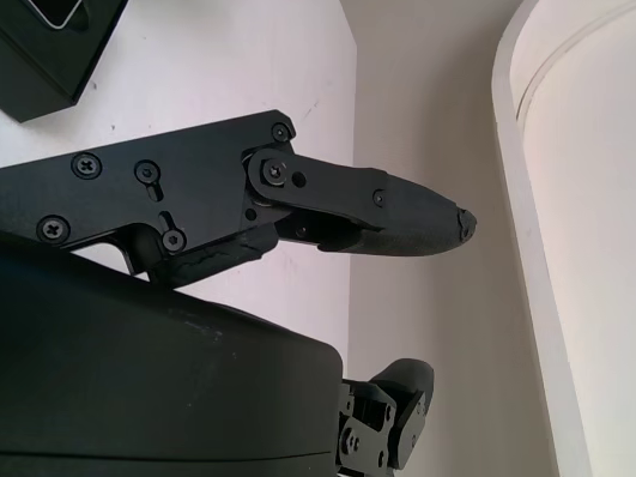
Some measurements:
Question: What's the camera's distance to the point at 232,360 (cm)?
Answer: 7.1 cm

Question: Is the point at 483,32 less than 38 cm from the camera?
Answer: No

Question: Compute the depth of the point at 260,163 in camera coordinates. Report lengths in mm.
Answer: 87 mm

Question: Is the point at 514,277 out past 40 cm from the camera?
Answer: Yes

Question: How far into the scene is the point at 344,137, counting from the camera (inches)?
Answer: 29.1 in

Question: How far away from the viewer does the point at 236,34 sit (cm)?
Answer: 43.0 cm

